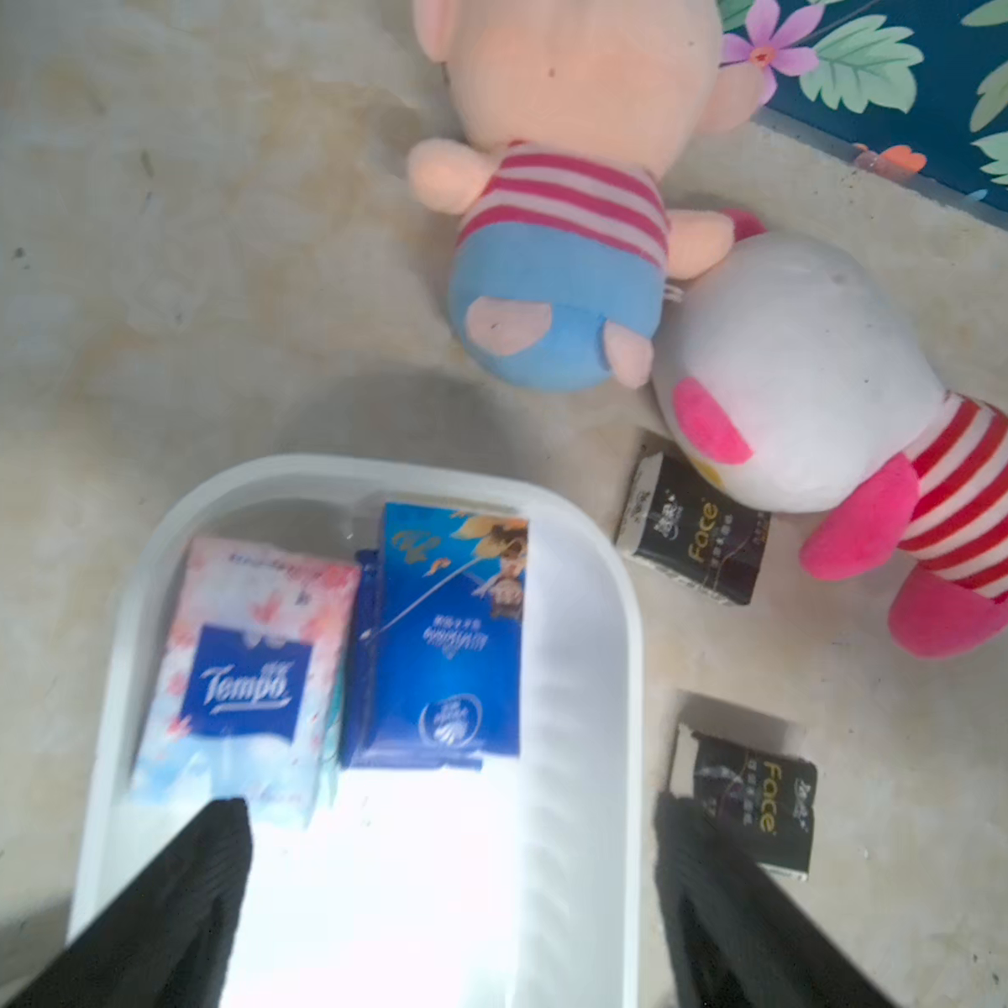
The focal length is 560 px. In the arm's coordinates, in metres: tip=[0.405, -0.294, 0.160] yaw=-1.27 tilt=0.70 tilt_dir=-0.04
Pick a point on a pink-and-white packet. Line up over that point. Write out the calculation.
Pink-and-white packet: pixel (247, 672)
Spot straight below the gripper: (393, 735)
Error right in the picture ≈ -0.042 m
Error up in the picture ≈ 0.018 m
Picture right, in the arm's axes = (cos(yaw), sin(yaw)) = (cos(-1.27), sin(-1.27)) = (0.296, -0.955)
Picture up, in the arm's axes = (-sin(yaw), cos(yaw)) = (0.955, 0.296)
Move = error right · picture right + error up · picture up = -0.042 · (0.296, -0.955) + 0.018 · (0.955, 0.296) = (0.005, 0.045) m
Goal = tip + move = (0.405, -0.294) + (0.005, 0.045) = (0.410, -0.249) m
Length of the move = √(0.005² + 0.045²) = 0.045 m
Lined up to begin with (within 0.02 m)? 0.045 ≥ 0.02, so no
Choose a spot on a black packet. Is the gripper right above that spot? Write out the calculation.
Black packet: pixel (692, 533)
Spot straight below the gripper: (393, 735)
Error right in the picture ≈ 0.139 m
Error up in the picture ≈ 0.067 m
Picture right, in the arm's axes = (cos(yaw), sin(yaw)) = (cos(-1.27), sin(-1.27)) = (0.296, -0.955)
Picture up, in the arm's axes = (-sin(yaw), cos(yaw)) = (0.955, 0.296)
Move = error right · picture right + error up · picture up = 0.139 · (0.296, -0.955) + 0.067 · (0.955, 0.296) = (0.105, -0.113) m
Goal = tip + move = (0.405, -0.294) + (0.105, -0.113) = (0.510, -0.407) m
Length of the move = √(0.105² + (-0.113)²) = 0.154 m
Lined up (within 0.02 m)? 0.154 ≥ 0.02, so no
